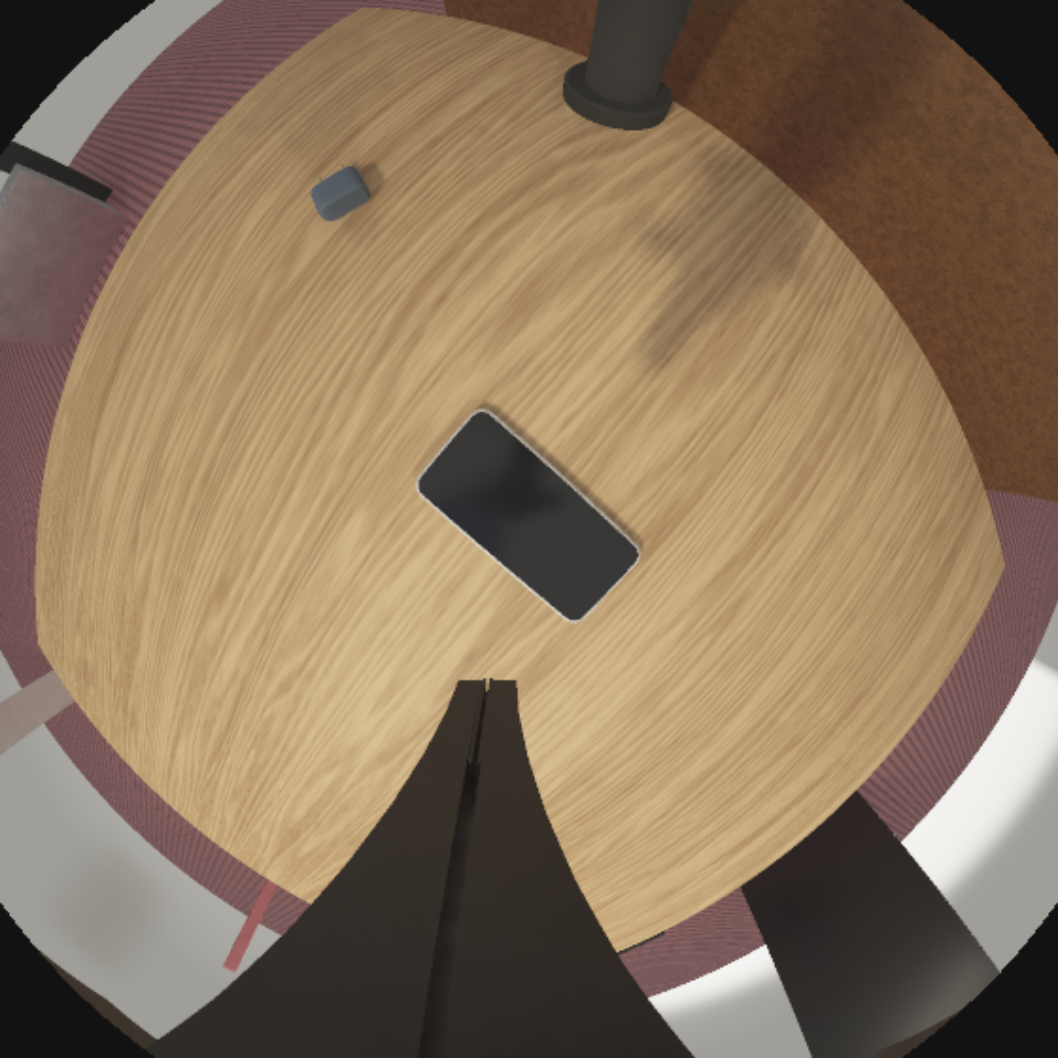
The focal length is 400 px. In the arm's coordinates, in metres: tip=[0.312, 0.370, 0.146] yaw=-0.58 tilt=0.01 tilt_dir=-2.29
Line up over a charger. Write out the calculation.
Charger: at (339, 193)
Where the gripper would land: (511, 550)
Gap right in the picture: about -0.117 m
Gap up in the picture: about 0.256 m
Picture right, in the arm's axes = (cos(yaw), sin(yaw)) = (cos(-0.58), sin(-0.58)) = (0.836, -0.548)
Picture up, in the arm's axes = (-sin(yaw), cos(yaw)) = (0.548, 0.836)
Move = gap right * picture right + gap up * picture up = -0.117 * (0.836, -0.548) + 0.256 * (0.548, 0.836) = (0.042, 0.278) m
Target = tip + move = (0.312, 0.370) + (0.042, 0.278) = (0.354, 0.648) m
Length of the move = sqrt(0.042^2 + 0.278^2) = 0.281 m
Lined up before the move (within 0.02 m)? 0.281 >= 0.02, so no
